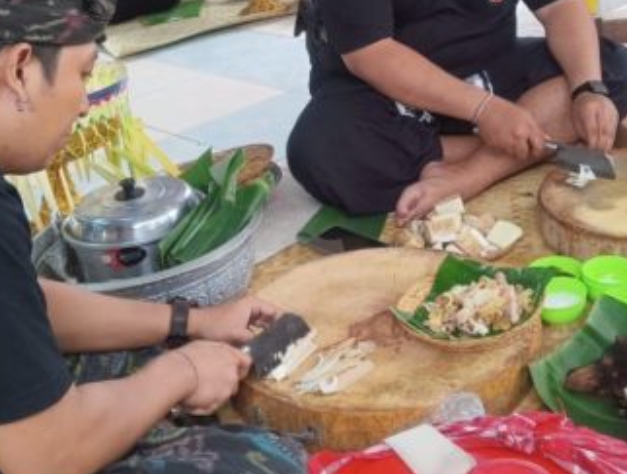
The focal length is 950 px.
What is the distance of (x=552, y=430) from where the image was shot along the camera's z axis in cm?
111

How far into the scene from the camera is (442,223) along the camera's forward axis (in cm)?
239

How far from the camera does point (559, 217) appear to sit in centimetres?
221

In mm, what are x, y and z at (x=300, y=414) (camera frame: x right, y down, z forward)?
(-20, 312, 1717)

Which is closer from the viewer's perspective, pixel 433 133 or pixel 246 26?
pixel 433 133

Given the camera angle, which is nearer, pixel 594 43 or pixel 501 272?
pixel 501 272

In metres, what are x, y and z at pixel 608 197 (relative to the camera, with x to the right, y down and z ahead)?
(0.72, -0.10, 2.28)

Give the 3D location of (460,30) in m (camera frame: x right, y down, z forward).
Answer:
(0.44, -0.61, 2.75)

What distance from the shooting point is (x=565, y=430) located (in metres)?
1.11

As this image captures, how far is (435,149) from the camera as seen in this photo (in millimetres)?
2780

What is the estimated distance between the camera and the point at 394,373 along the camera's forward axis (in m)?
1.80

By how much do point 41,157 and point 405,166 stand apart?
1.48m

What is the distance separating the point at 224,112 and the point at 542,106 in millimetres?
1704

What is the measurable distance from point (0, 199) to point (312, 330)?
2.68ft

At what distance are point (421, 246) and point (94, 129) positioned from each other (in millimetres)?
1038

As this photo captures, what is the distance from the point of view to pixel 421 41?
2.74 meters

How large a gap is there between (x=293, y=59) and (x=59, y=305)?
2985mm

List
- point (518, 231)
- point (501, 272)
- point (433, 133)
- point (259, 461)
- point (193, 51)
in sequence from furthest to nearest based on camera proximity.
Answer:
1. point (193, 51)
2. point (433, 133)
3. point (518, 231)
4. point (501, 272)
5. point (259, 461)

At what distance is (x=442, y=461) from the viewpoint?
108 centimetres

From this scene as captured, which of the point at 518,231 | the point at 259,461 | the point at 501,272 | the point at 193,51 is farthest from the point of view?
the point at 193,51

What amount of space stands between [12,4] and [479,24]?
1.72 m

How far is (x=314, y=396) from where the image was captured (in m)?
1.74

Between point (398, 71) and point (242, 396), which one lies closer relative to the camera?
point (242, 396)
